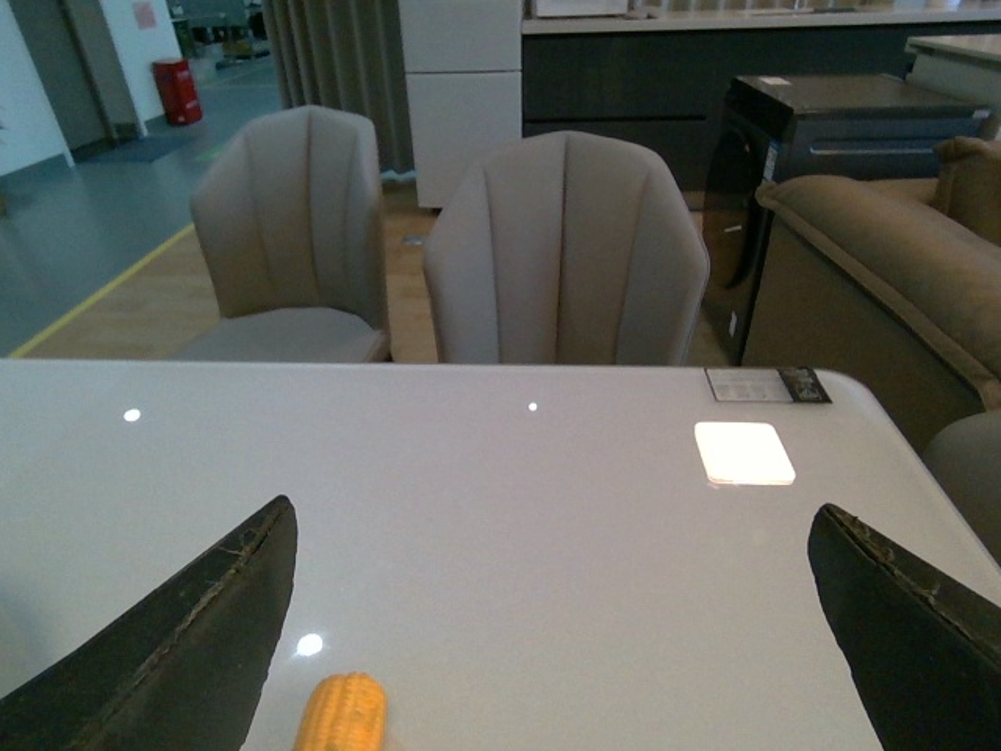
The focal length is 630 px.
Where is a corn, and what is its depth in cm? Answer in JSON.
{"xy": [346, 707], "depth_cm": 37.4}
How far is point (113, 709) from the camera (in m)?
0.060
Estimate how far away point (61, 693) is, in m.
0.061
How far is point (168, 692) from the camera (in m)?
0.067
